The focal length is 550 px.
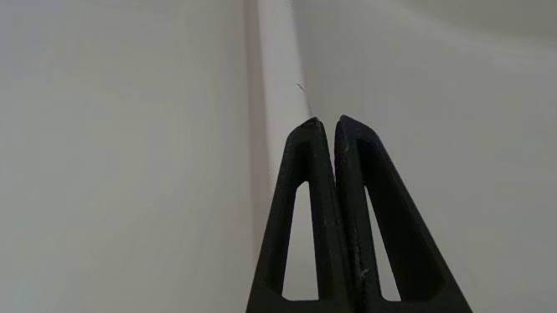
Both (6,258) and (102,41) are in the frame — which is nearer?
(6,258)

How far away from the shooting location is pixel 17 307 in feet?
0.720

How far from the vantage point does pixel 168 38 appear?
33.1 cm

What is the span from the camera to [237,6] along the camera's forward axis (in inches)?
13.90

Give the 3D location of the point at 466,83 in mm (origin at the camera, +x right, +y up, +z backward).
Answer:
(136, 53, -390)

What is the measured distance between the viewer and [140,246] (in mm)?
238

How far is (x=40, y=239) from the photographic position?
24.0 cm

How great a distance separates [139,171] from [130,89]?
2.37 inches

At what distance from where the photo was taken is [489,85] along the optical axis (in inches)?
15.40

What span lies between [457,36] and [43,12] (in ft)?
0.964

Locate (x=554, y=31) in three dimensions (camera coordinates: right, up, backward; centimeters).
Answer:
(21.2, 9.6, -41.4)

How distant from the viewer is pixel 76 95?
29.8 cm

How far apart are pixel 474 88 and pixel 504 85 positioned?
0.025 m

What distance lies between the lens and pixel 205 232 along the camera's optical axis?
0.797 ft

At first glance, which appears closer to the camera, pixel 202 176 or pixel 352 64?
pixel 202 176

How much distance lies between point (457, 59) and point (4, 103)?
0.305 m

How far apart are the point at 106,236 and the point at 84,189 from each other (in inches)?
1.19

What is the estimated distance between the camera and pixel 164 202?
0.253 m

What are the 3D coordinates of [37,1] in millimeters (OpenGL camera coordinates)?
(-158, 102, -355)

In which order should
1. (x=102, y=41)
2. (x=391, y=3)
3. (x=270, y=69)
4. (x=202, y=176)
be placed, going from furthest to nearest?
1. (x=391, y=3)
2. (x=102, y=41)
3. (x=202, y=176)
4. (x=270, y=69)

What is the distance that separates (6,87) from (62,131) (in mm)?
52

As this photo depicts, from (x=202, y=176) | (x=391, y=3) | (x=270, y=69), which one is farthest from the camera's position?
(x=391, y=3)

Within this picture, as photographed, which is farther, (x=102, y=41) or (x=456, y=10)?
(x=456, y=10)
